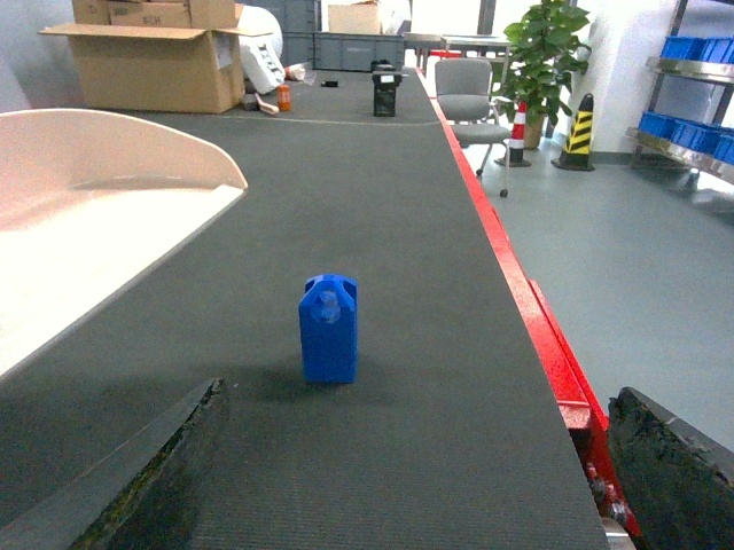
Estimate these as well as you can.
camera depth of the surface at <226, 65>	60.0 inches.
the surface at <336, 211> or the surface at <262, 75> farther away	The surface at <262, 75>.
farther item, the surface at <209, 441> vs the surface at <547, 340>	The surface at <547, 340>.
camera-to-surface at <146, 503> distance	2.7 inches.
